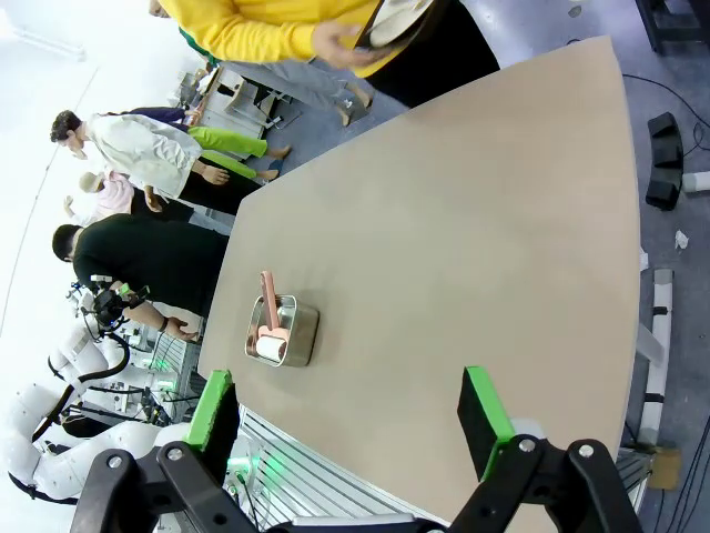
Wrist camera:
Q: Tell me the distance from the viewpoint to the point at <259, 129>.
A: 175.8 inches, roughly.
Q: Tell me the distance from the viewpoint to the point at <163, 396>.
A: 76.4 inches, roughly.
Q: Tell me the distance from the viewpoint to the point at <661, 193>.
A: 36.9 inches, roughly.
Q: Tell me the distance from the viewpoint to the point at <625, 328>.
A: 11.9 inches, roughly.
